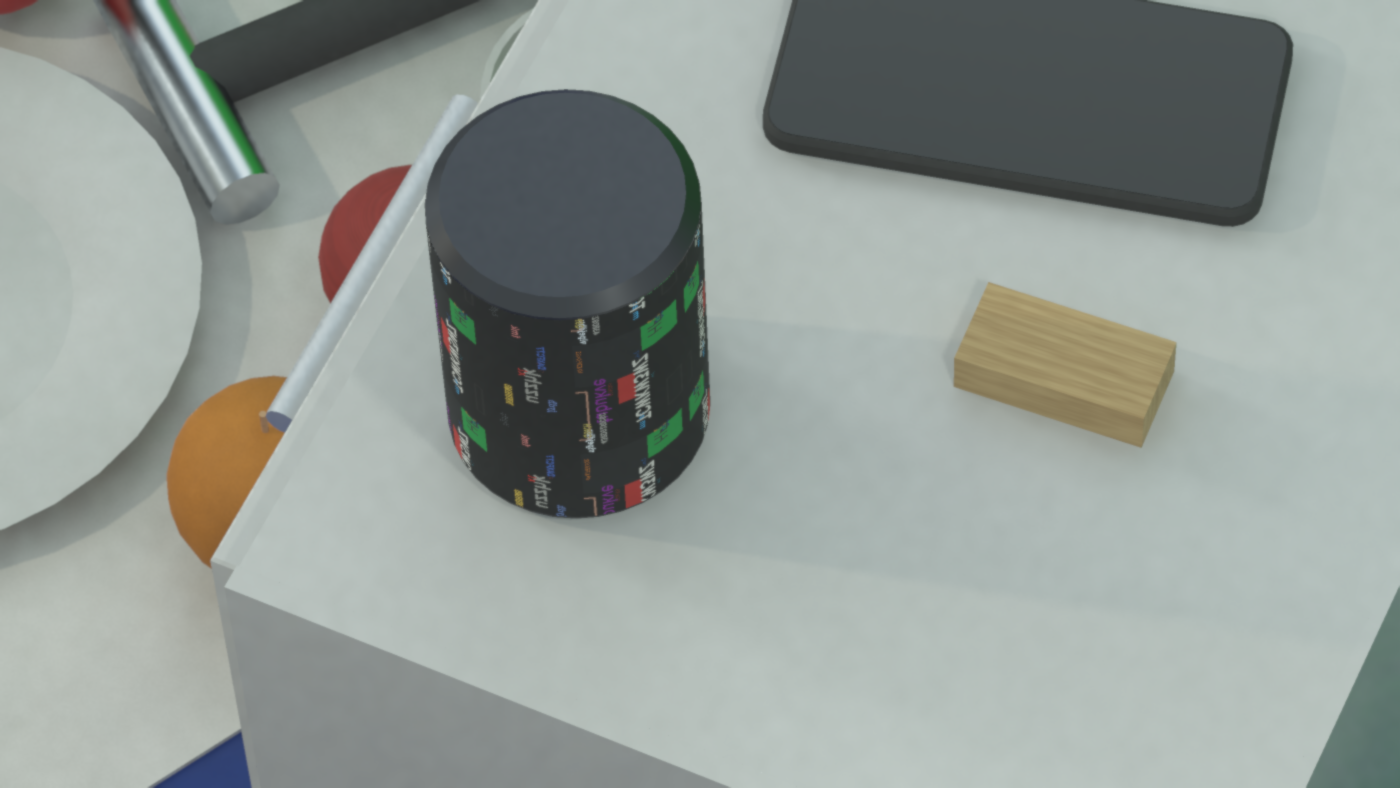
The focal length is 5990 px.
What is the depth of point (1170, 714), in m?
1.63
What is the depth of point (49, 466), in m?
2.07
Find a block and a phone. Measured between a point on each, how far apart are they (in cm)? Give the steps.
Block: pixel (1064, 364), depth ≈ 167.6 cm
Phone: pixel (1041, 98), depth ≈ 173.3 cm
Gap in the image plane ≈ 7.7 cm
Depth gap = 173.3 - 167.6 = 5.7 cm
Distance = sqrt(gap in the image plane^2 + depth gap^2) = sqrt(7.7^2 + 5.7^2) = 9.6 cm
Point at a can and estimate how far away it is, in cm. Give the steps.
Position in the image: (570, 301)
Edges: (436, 316), (705, 291)
Size in the image = sqrt((705 - 436)^2 + (316 - 291)^2) = 270 px
True size ≈ 7.3 cm
Distance from the camera = focal length * true size / size in the image = 5990 * 7.3 / 270 = 162.0 cm
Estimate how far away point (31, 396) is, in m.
2.10
